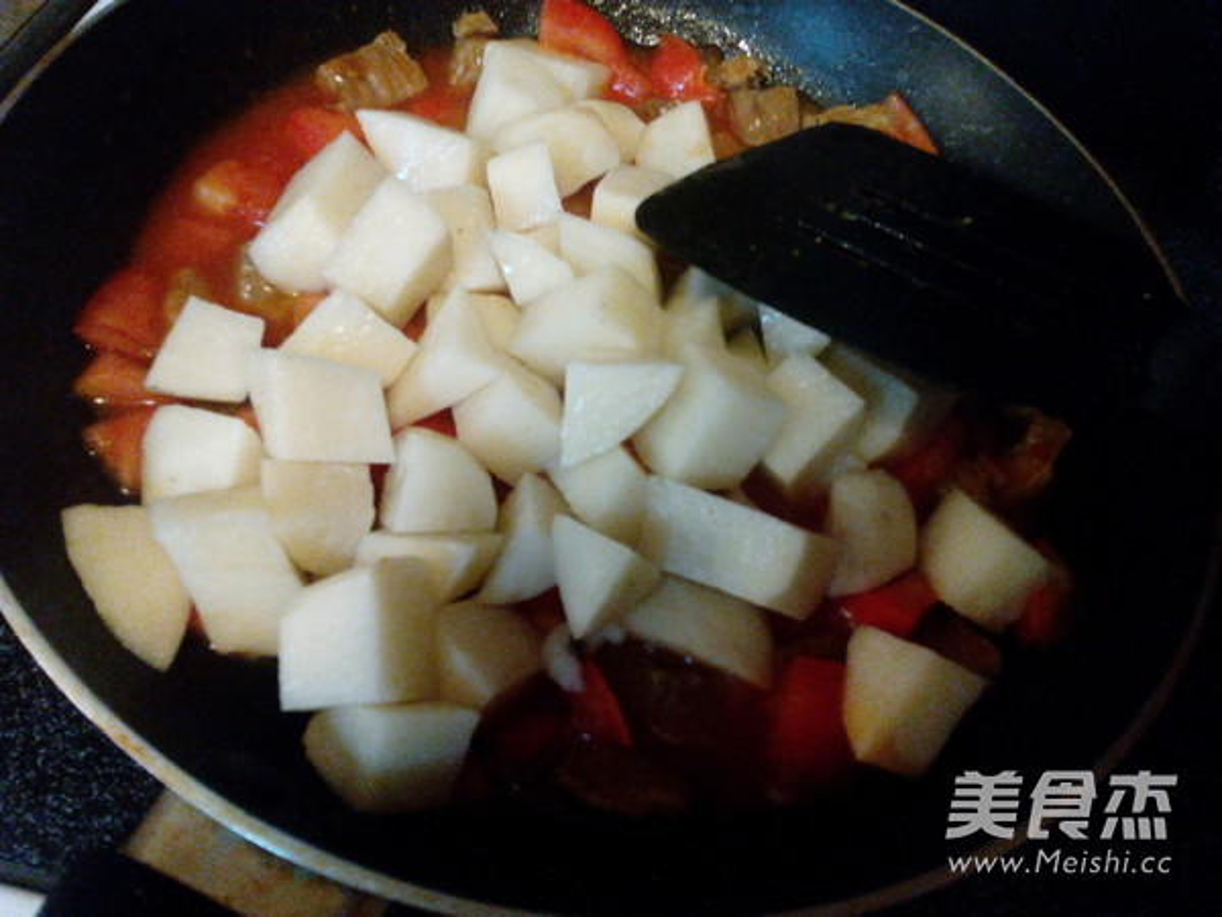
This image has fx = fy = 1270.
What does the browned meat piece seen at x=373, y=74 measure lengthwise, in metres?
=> 0.028 m.
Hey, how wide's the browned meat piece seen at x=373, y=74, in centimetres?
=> 1.7 cm.
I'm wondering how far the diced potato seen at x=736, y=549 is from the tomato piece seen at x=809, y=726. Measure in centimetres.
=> 4.0 cm.
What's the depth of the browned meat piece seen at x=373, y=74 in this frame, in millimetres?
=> 339 mm.
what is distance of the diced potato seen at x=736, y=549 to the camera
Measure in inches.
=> 10.4 in.
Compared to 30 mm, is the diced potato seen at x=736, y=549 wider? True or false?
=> False.
